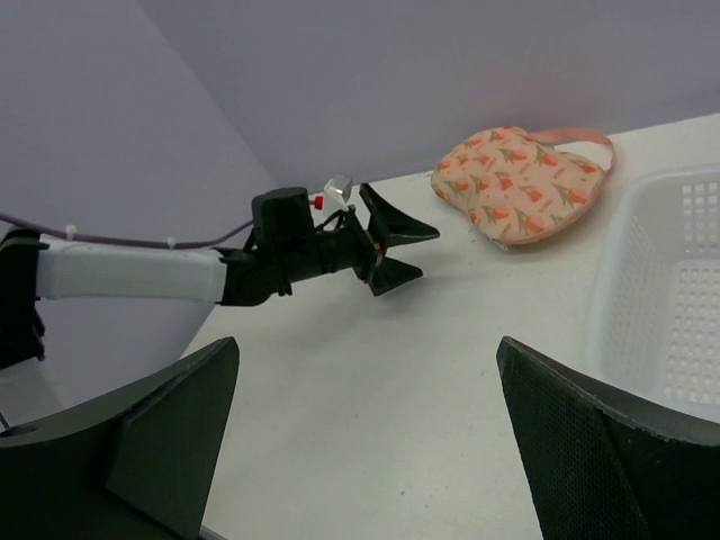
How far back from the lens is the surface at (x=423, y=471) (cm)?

Roughly 47.9 cm from the viewpoint.

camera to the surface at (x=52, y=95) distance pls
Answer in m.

It's roughly 0.757 m from the lens.

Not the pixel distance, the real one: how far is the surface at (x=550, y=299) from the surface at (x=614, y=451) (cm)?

roughly 49.5 cm

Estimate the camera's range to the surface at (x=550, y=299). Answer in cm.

Depth: 53.9 cm.

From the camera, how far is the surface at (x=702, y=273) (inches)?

Approximately 18.1 in.

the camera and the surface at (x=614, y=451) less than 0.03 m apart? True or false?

false

